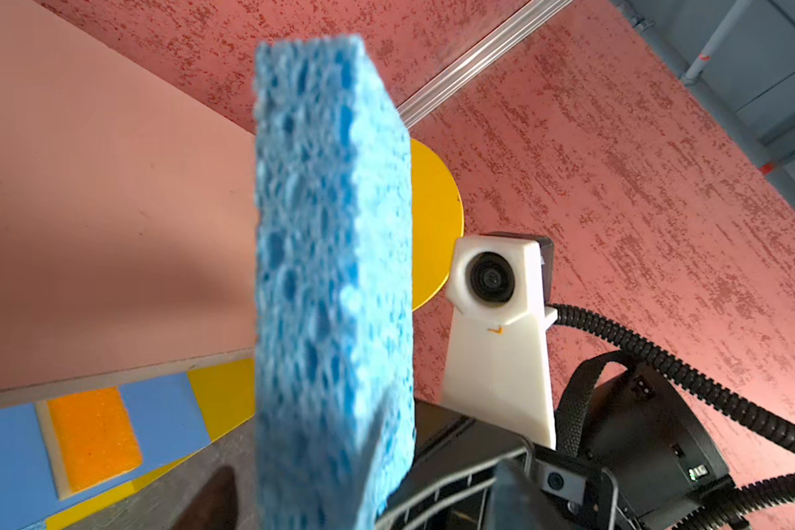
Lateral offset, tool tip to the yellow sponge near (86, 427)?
24.6 centimetres to the left
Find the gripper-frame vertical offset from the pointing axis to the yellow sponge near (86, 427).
23.7 centimetres down
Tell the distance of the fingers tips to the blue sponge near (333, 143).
6.8 centimetres
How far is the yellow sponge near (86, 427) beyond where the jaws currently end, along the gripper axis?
22.4 centimetres
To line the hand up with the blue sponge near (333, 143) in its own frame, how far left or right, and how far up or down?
0.4 centimetres to the left, 6.8 centimetres up
